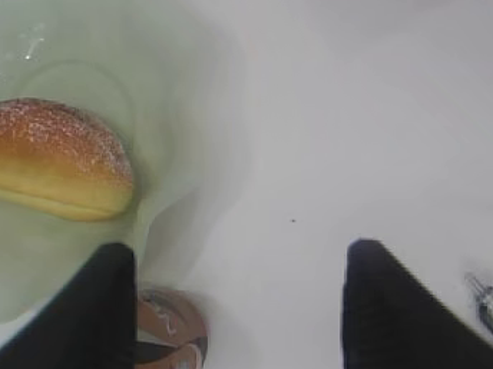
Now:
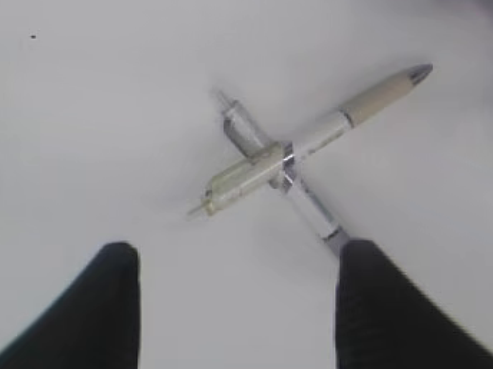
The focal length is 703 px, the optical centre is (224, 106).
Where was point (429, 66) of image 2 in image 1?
out of view
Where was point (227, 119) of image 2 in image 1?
[482, 305]
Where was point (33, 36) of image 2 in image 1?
[293, 220]
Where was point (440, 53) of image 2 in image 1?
out of view
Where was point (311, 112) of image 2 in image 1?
out of view
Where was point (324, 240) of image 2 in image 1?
out of view
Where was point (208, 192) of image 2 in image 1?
out of view
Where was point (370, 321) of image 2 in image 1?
on the gripper
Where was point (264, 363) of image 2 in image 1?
out of view
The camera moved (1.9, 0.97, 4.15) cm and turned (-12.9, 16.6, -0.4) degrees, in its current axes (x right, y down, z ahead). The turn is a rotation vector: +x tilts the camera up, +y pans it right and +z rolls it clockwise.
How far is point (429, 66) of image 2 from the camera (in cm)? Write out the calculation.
Same point in image 1: out of view, so can't triangulate
Depth ≈ 36.5 cm
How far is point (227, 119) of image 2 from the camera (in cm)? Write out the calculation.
Same point in image 1: (482, 305)
Lens distortion: small
Corrected for the turn = (482, 305) rotated by (12.9, -16.6, 0.4) degrees = (261, 135)
Parallax in x = 261 − 227 = 34 px
Pixels from centre = 261 − 224 = 37 px
Depth = (focal length × move right − pixels from centre × move ahead) / parallax = (703 × 1.9 − 37 × 4.15) / 34 = (1335.7 − 153.55) / 34 = 1182.15 / 34 = 34.8 cm
